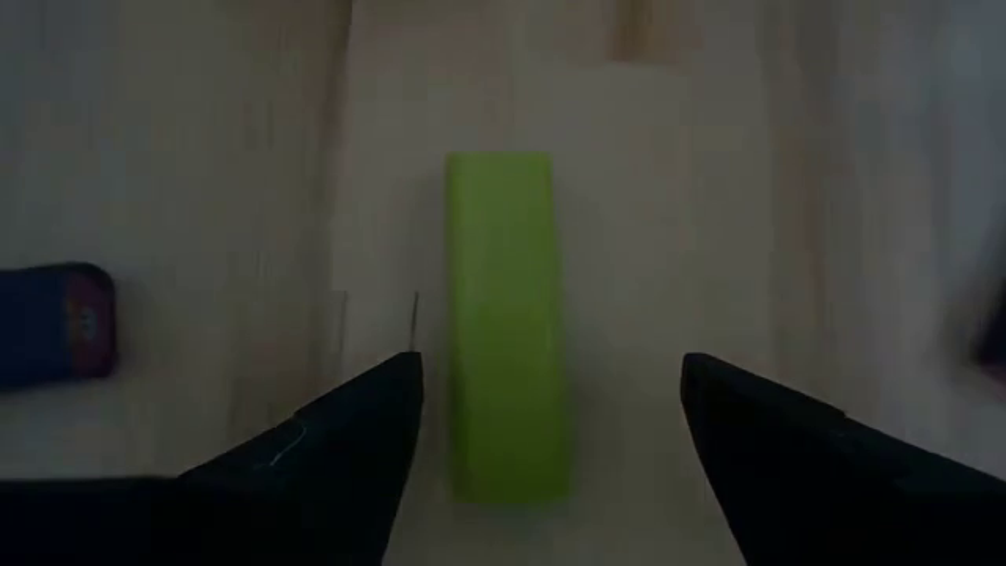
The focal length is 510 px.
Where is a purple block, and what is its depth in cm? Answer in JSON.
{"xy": [51, 323], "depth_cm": 9.9}
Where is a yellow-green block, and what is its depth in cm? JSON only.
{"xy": [503, 315], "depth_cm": 10.6}
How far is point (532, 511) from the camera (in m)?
0.114
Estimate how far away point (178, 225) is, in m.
0.116
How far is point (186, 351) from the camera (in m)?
0.112
